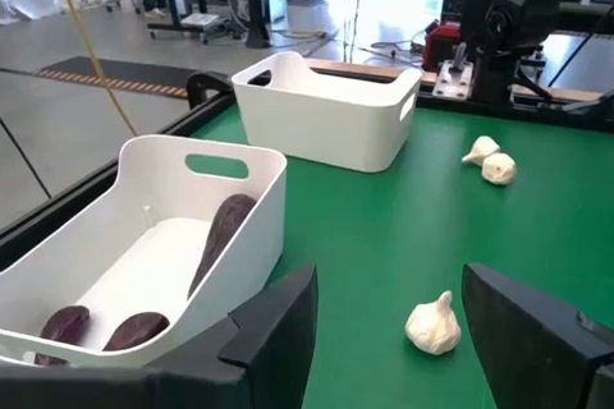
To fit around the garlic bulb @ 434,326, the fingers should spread 3.3 cm.
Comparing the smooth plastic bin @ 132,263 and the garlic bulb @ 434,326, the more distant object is the smooth plastic bin.
